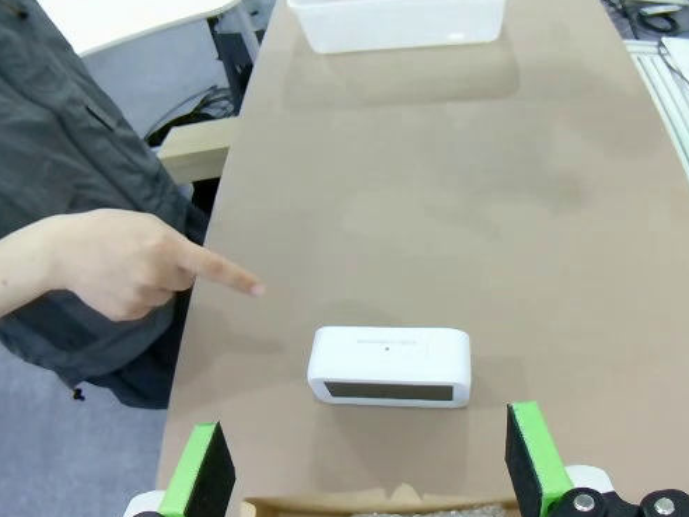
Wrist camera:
How far back from the lens is the bare clock at (390, 367)? Reply in plain English.
Answer:
Relative to the camera, the bare clock at (390, 367) sits at a depth of 39.7 cm.
What depth would a depth sensor at the camera report for the spot at (685, 187)? Reply in plain English.
Answer:
The camera is separated from the spot at (685, 187) by 51.9 cm.
Tell me how far into the scene the spot at (474, 170) sits, measured from the camera. Reply in plain English.
Answer:
The spot at (474, 170) lies at roughly 58.4 cm from the camera.
Please determine how far apart the bare clock at (390, 367) and the spot at (31, 419) are. Reply in plain English.
Answer:
In the real scene, the bare clock at (390, 367) and the spot at (31, 419) are separated by 175.6 cm, point to point.
Could you figure out which of the spot at (160, 296) and the spot at (381, 181) is farther away? Reply in plain English.
Answer:
Comparing how far the spot at (160, 296) and the spot at (381, 181) are from the camera, the farther is the spot at (381, 181).
At what distance from the camera does the spot at (426, 411) appear? Reply in plain English.
Answer:
In this image, the depth of the spot at (426, 411) is roughly 44.4 cm.
Estimate the camera's range to the spot at (161, 279). Reply in plain English.
Answer:
The spot at (161, 279) lies at roughly 36.7 cm from the camera.
